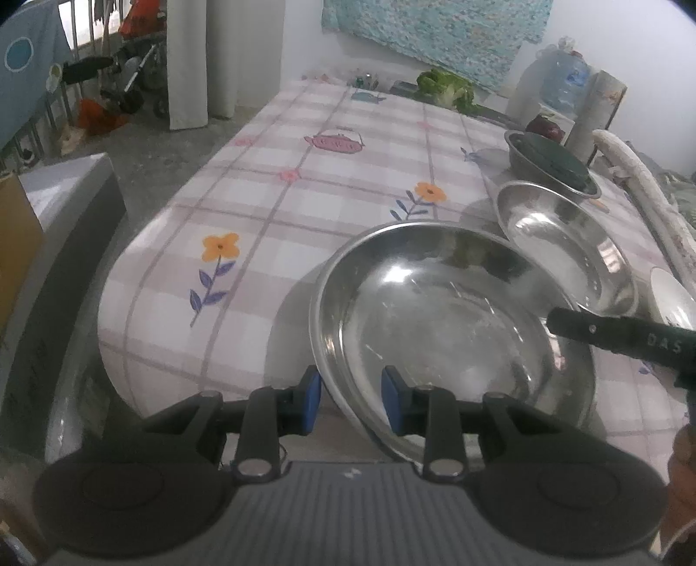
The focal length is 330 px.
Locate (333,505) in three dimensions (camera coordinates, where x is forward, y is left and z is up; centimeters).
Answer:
(5.0, 0.3, -3.8)

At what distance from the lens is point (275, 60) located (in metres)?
1.357

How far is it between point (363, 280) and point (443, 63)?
215.5 cm

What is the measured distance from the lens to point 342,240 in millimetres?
269

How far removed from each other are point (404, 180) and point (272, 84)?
1.620m

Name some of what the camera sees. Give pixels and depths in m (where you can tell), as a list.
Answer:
- large steel bowl (453, 326): 0.207 m
- white plate (672, 300)
- checked tablecloth (304, 196): 0.301 m
- water bottle (561, 82)

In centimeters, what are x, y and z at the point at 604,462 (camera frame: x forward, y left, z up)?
(4.8, -5.6, -3.6)

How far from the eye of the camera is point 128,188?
1.040 m

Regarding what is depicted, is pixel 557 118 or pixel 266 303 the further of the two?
pixel 557 118

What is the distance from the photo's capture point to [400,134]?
428 millimetres

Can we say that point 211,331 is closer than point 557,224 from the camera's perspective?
Yes

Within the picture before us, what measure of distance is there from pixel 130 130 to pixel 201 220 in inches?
70.83

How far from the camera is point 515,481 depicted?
0.164ft

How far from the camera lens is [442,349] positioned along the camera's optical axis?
19.6cm

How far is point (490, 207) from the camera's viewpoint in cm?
34.2

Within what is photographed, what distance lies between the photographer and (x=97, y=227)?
0.487 m

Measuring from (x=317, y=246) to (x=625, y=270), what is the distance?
34.6 centimetres

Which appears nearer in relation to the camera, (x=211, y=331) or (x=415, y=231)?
(x=211, y=331)
